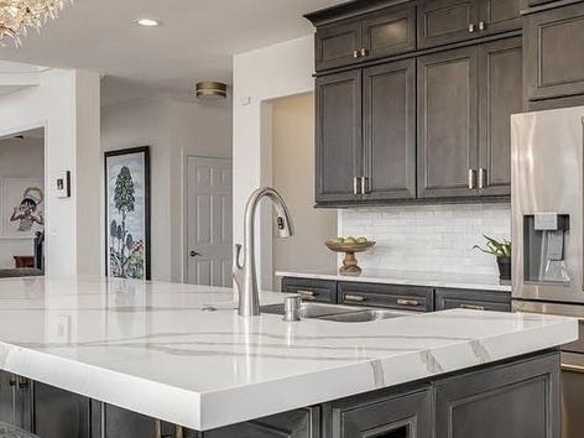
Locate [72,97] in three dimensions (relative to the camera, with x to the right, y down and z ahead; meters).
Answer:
(-1.96, -1.11, 7.38)

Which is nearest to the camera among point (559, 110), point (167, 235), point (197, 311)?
point (197, 311)

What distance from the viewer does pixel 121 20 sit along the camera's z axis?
5.55m

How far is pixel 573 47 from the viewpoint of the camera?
3.35 meters

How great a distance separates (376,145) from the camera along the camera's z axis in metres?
4.92

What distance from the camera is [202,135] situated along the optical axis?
905cm

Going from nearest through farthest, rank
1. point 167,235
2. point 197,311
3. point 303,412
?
point 303,412 < point 197,311 < point 167,235

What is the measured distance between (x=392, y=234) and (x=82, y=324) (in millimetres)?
3452

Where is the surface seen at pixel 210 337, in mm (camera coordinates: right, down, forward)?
(-186, 280, 1887)

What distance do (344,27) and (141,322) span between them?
3359 mm

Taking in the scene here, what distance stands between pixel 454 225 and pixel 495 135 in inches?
35.2

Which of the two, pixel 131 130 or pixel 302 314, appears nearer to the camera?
pixel 302 314

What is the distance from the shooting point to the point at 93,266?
7.51 metres

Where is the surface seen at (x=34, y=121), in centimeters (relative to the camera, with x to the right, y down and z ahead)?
(-250, -96, 808)

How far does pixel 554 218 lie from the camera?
3.29 metres

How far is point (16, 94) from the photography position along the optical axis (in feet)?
27.6

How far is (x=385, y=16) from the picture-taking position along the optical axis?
4.80 meters

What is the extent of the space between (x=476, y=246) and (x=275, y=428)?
3.44 meters

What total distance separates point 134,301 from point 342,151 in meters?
2.65

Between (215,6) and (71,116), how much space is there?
9.06 feet

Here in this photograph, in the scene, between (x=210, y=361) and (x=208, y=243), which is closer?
(x=210, y=361)

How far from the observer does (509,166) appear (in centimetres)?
415

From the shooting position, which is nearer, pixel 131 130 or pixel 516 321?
pixel 516 321
